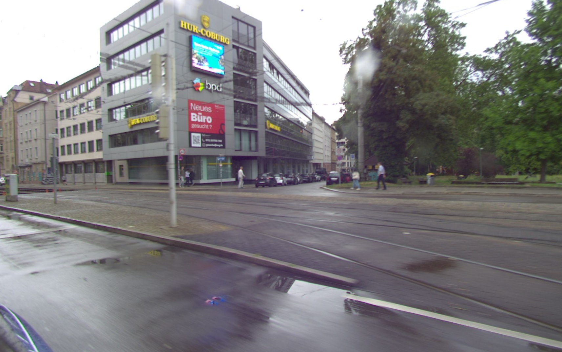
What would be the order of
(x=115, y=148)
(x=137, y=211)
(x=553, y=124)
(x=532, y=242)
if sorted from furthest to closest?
(x=115, y=148) > (x=553, y=124) > (x=137, y=211) > (x=532, y=242)

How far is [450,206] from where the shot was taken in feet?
44.0

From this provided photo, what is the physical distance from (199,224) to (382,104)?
20.2 metres

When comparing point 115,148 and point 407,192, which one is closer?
point 407,192

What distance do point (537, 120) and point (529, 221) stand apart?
14.5m

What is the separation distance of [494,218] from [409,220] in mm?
2916

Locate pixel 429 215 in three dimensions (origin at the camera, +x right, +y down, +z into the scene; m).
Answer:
(5.32, 1.37, 11.72)

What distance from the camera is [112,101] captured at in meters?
38.7

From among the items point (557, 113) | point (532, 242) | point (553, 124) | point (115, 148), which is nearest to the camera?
point (532, 242)

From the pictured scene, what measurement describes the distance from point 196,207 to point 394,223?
9.50 m

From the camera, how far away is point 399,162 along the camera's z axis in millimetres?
27341

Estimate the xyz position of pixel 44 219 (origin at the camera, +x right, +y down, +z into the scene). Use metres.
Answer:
(-8.63, 1.53, 12.03)

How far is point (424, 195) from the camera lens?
63.5 ft

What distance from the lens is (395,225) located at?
9.23m

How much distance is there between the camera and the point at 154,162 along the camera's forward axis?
38.4 meters

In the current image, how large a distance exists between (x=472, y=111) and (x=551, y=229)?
3015cm

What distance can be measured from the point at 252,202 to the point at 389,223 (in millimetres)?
9790

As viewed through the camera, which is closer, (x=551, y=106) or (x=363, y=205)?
(x=363, y=205)

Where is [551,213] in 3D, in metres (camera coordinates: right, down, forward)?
(9.10, 1.23, 10.96)

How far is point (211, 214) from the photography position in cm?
1251

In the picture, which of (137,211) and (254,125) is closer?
(137,211)

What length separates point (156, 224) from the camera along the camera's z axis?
10.2 metres

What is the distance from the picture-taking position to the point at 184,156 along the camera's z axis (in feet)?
101
